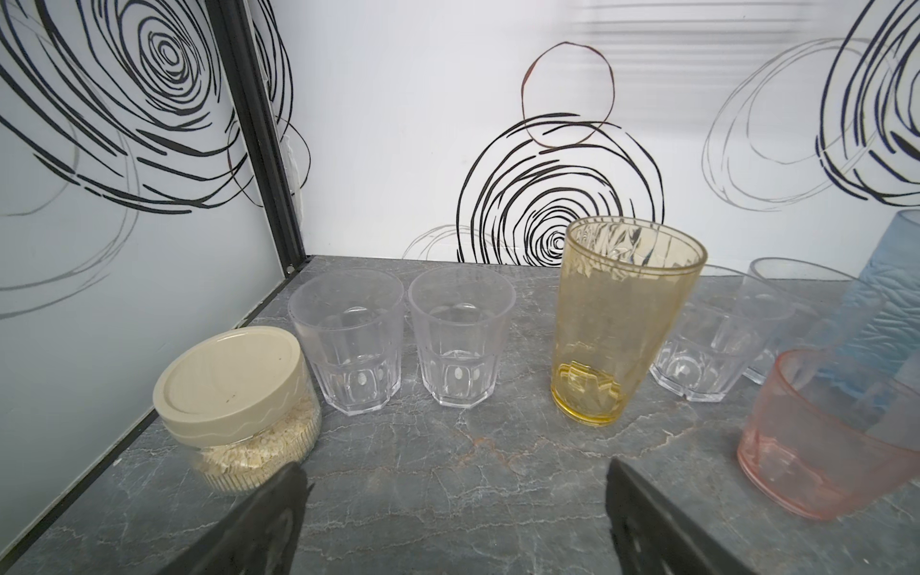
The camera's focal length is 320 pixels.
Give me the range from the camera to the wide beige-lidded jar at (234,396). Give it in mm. ~187 millimeters
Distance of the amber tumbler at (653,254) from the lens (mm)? ~231 millimeters
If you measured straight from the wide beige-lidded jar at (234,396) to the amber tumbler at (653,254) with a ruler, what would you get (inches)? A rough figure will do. ~11 inches
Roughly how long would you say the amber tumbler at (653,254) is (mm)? ~151 millimeters
